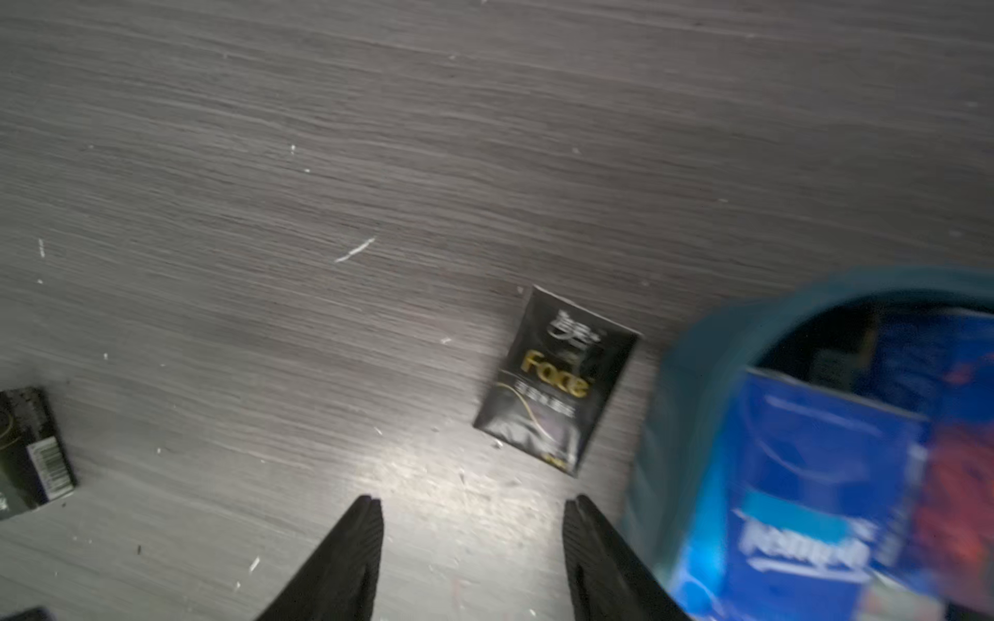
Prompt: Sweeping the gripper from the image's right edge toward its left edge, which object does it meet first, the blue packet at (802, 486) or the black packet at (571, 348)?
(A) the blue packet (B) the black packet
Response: (A)

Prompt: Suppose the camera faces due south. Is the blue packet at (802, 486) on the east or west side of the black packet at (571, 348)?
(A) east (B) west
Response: (B)

